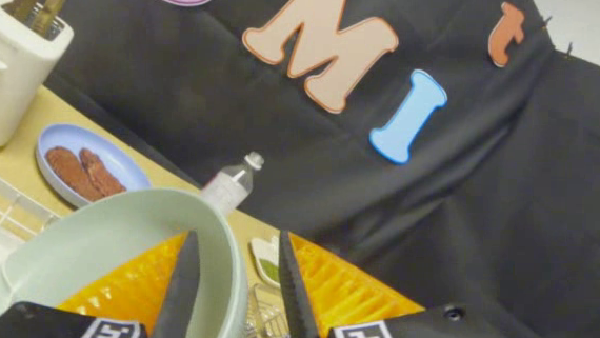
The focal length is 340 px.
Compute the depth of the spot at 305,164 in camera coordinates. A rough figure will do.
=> I'd estimate 94 cm.
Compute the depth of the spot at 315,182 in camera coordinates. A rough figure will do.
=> I'd estimate 97 cm.
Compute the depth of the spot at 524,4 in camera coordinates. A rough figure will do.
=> I'd estimate 100 cm.
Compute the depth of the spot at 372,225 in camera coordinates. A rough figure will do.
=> I'd estimate 113 cm.
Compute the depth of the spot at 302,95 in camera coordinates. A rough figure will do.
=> I'd estimate 84 cm.
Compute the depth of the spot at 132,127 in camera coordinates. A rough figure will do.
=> I'd estimate 74 cm.
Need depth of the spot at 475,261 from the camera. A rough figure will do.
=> Looks like 102 cm.
